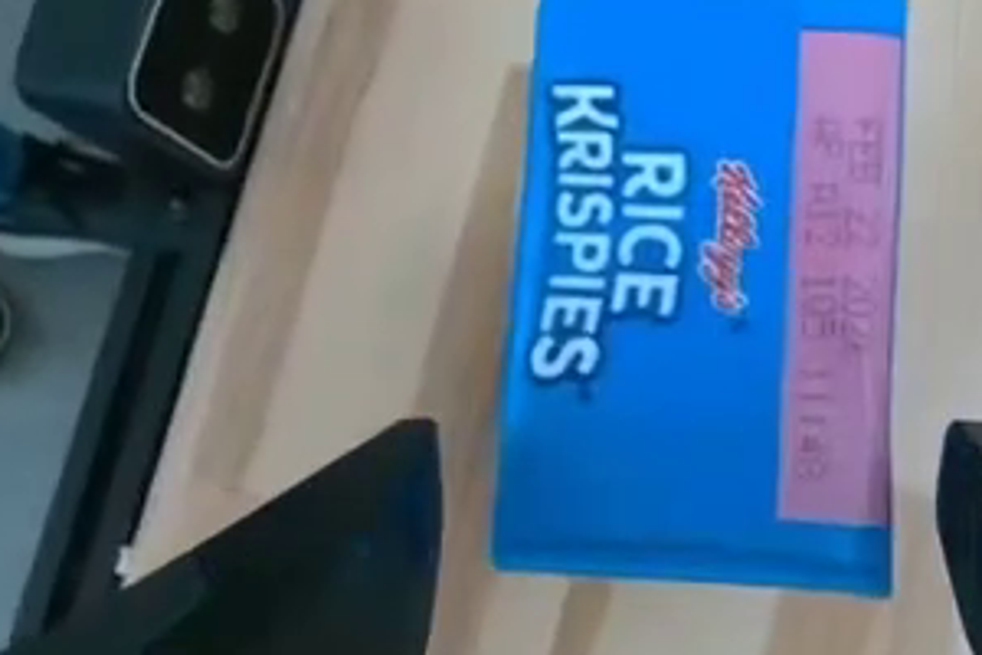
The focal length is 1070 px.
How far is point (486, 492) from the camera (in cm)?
23.5
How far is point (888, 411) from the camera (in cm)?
11.5
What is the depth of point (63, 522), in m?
0.240
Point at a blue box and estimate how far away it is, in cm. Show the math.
Pixel: (705, 250)
Opposite edges: (516, 271), (892, 282)
Size in pixels = sqrt((892 - 516)^2 + (282 - 271)^2) = 376 px
Real size: about 4.2 cm
Depth = focal length * real size / size in pixels = 1070 * 4.2 / 376 = 12.0 cm
